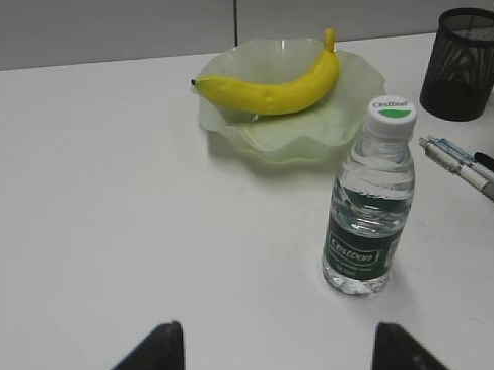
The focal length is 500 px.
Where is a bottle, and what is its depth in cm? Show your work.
Location: (369, 203)
Endpoints: (333, 185), (411, 205)
Span in the image = √((411 − 333)² + (205 − 185)²) = 81 px
True span ≈ 5.6 cm
Distance = focal length × true span / span in the image = 500 × 5.6 / 81 = 34.6 cm
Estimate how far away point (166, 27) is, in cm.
66.5
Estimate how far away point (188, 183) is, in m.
0.521
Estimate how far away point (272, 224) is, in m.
0.482
